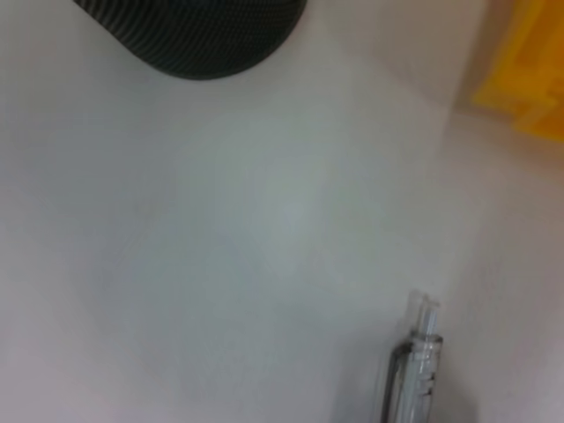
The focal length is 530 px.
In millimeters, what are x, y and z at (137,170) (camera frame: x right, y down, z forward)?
(-56, -16, 198)

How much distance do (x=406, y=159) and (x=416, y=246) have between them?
31mm

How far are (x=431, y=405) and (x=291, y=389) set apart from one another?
4.9 centimetres

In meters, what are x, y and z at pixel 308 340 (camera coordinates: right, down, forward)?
(0.007, 0.046, 0.191)

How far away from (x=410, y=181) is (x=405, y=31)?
5.3cm

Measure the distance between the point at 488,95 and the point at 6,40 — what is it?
0.174 m

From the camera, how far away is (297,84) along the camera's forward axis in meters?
0.193

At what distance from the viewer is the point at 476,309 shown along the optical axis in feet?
0.612

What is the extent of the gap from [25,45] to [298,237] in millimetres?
126

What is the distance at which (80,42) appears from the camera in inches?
7.92

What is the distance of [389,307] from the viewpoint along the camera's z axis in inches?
7.44

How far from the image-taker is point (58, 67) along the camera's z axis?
0.202 meters

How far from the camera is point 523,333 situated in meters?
0.185

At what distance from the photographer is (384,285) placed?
0.189 m

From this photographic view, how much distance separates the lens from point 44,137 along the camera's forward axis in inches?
7.94

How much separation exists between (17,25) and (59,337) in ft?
0.390

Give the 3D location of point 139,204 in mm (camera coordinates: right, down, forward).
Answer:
(-55, -3, 198)

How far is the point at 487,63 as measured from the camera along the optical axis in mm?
188
